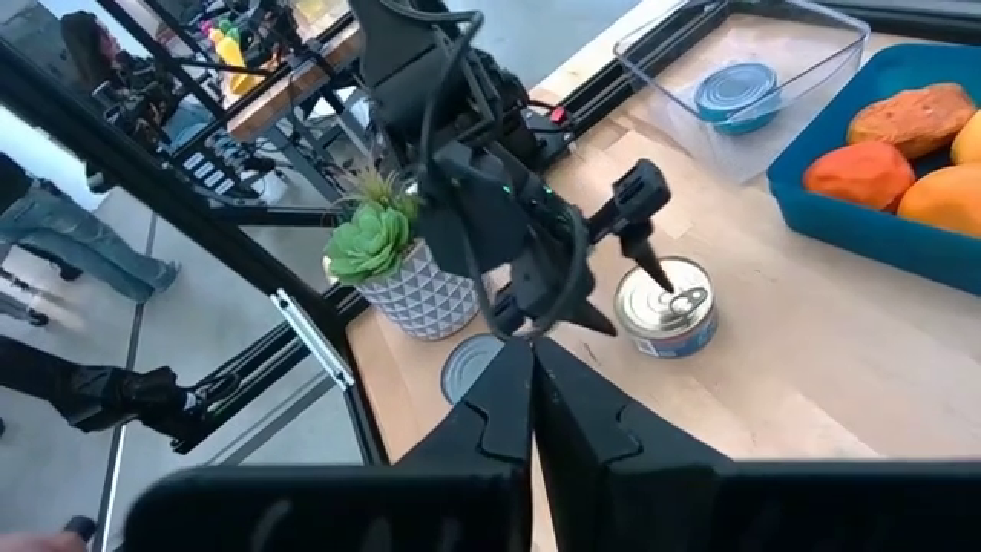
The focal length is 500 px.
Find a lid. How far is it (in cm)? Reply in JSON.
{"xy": [741, 83], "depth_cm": 56.1}
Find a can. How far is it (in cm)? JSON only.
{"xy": [669, 321], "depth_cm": 42.2}
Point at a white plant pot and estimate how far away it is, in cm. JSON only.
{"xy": [423, 298], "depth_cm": 53.8}
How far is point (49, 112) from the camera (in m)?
0.45
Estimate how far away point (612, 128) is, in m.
0.68
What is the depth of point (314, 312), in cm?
66.7
